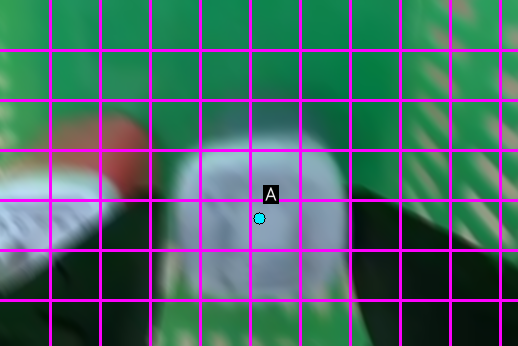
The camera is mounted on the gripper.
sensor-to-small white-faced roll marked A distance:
10.4 centimeters.
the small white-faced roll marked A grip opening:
3.2 centimeters.
